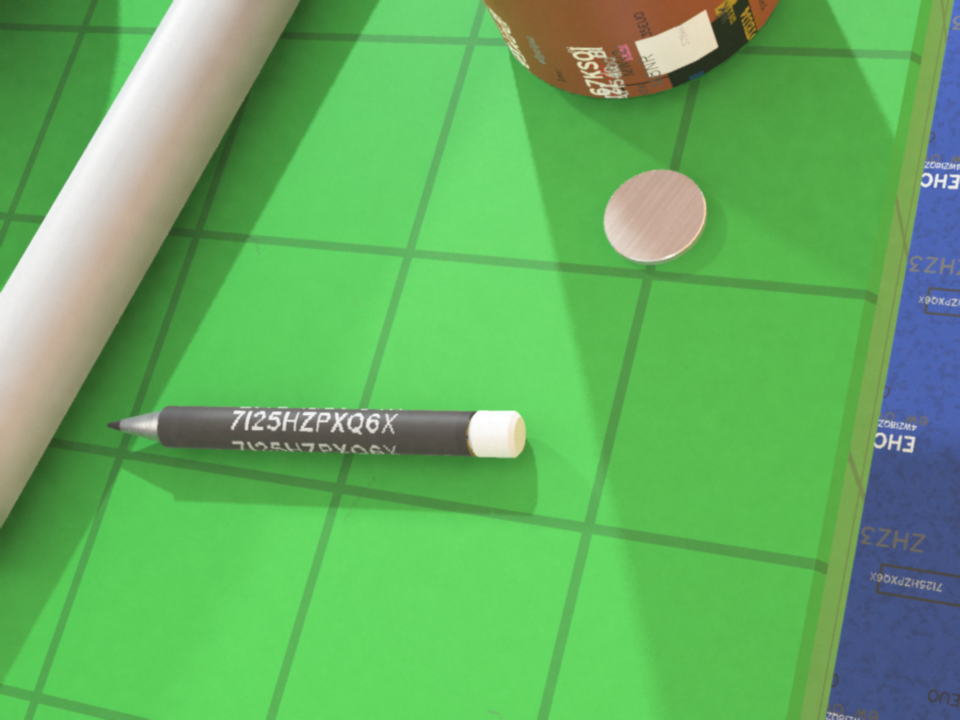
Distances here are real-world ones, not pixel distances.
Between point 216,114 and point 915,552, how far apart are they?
0.854 meters

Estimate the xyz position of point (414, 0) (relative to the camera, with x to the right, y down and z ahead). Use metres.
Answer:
(-0.015, -0.083, 0.365)

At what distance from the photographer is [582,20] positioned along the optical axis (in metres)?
0.305

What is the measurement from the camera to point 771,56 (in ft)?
1.073

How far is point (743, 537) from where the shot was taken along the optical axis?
0.943 ft

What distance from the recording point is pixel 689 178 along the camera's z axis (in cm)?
31.9

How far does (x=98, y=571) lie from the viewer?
33.0cm

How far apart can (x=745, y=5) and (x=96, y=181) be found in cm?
14.2

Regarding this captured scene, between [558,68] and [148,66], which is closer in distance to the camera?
[558,68]

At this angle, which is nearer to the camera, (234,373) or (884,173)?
(884,173)

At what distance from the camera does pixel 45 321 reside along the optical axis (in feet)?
1.088

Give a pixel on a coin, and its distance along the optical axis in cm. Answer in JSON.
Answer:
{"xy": [655, 217], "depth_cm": 31.8}

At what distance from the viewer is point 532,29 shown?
316 mm

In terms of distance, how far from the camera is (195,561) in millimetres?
323

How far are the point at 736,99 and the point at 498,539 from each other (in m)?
0.104

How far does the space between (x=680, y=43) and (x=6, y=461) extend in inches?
6.42

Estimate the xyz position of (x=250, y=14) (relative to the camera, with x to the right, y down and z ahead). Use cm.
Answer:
(-5.2, -7.8, 35.3)
